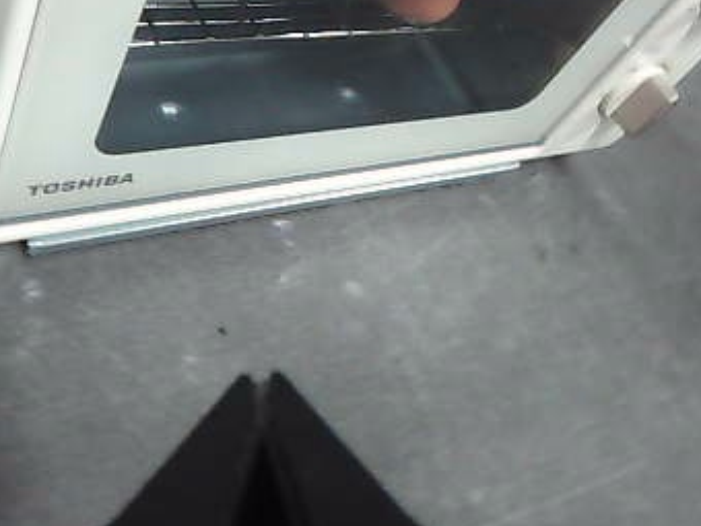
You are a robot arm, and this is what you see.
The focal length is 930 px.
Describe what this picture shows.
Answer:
A white appliance with a dark glass window and a wire rack behind it sits on a grey surface, with black gripper jaws pointing toward it from below.
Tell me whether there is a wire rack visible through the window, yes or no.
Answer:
Yes, there is.
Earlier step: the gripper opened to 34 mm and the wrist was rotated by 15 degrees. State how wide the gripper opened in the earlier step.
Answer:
The gripper opened to 34 mm.
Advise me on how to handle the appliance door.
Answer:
Move it slowly and gently.
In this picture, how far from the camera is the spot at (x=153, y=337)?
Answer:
38 centimetres
